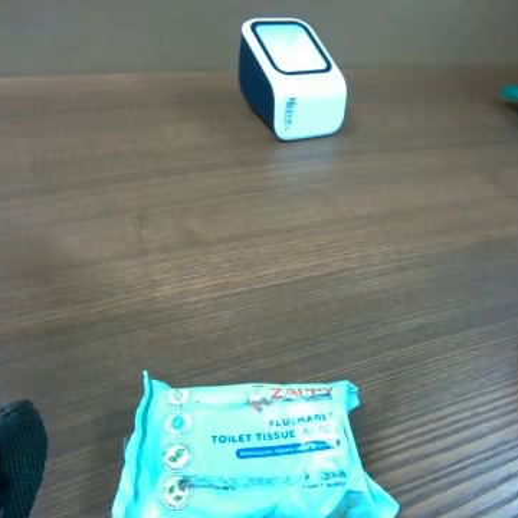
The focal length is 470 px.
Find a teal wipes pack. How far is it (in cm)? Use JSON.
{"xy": [243, 448], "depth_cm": 22.0}
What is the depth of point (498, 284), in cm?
37.7
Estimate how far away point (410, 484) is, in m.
0.247
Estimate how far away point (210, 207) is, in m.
0.399
